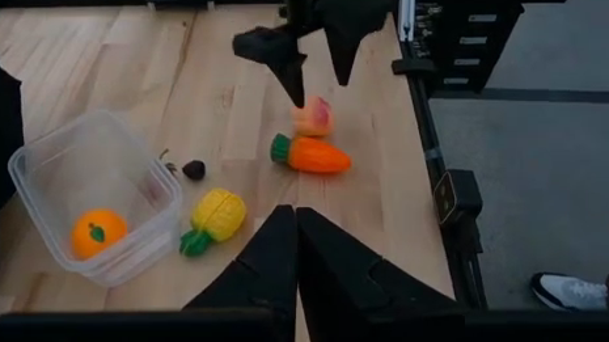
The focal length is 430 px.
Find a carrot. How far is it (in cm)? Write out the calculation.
Position in the image: (309, 155)
Edge pixels: (271, 148), (349, 161)
Apparent size = √((349 - 271)² + (161 - 148)²) = 79 px
Actual size ≈ 9.2 cm
Distance = focal length × actual size / apparent size = 430 × 9.2 / 79 = 50.1 cm
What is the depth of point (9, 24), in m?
0.757
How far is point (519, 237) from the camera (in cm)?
136.2
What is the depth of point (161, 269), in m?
0.435
